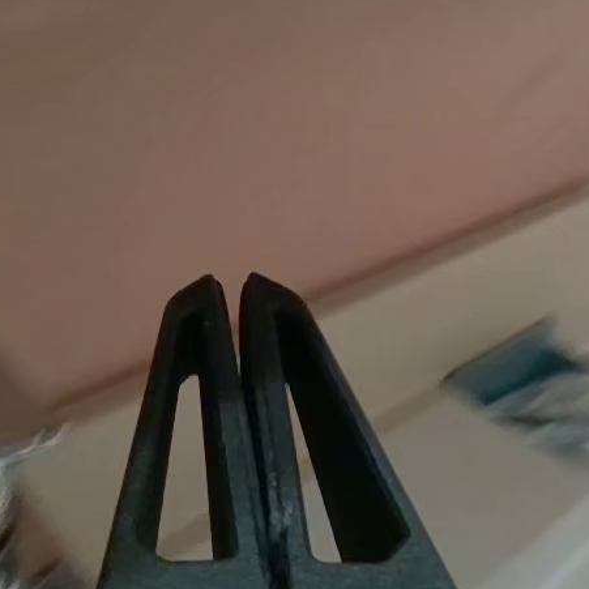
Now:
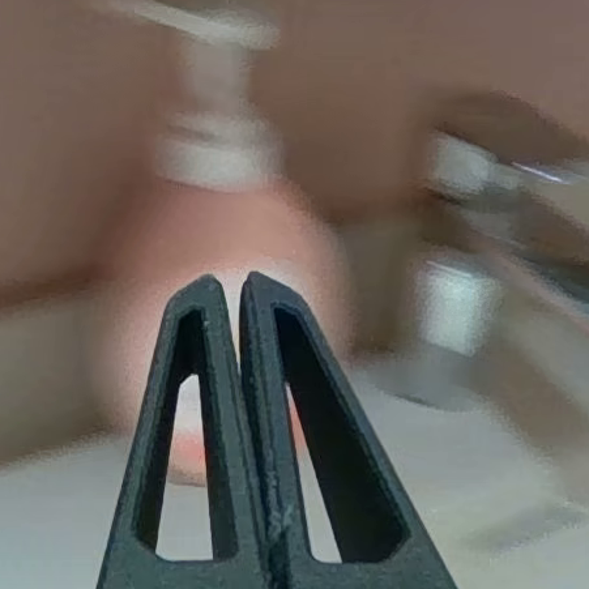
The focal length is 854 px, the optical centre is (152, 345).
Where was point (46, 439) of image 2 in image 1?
out of view
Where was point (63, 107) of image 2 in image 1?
out of view
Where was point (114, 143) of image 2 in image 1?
out of view
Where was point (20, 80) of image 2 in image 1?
out of view
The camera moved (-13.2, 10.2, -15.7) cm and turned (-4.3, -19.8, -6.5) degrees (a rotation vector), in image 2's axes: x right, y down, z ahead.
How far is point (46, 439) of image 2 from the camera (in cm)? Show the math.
Same point in image 1: out of view, so can't triangulate
Depth by eye ≈ 45.1 cm
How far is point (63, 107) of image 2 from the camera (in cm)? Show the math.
Same point in image 1: out of view, so can't triangulate
Depth by eye ≈ 36.6 cm
